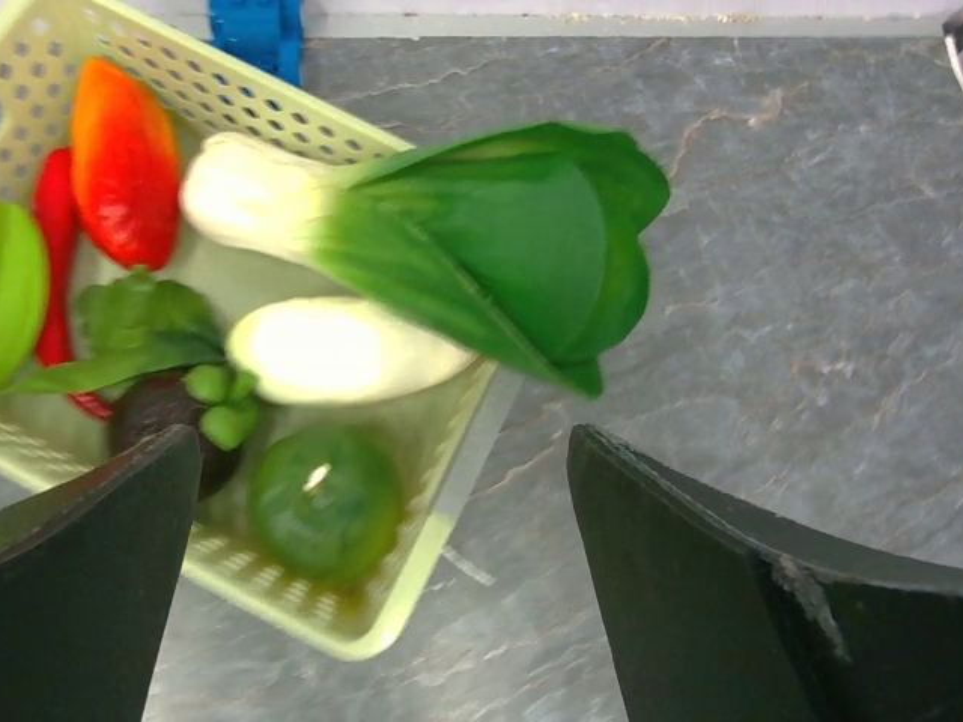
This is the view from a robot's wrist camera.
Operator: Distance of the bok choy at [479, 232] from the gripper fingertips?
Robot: 11 cm
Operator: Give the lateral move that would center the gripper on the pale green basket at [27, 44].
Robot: left by 18 cm
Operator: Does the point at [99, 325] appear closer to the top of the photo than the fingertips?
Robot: yes
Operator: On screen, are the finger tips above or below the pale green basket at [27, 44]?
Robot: below
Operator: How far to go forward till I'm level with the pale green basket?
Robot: 24 cm
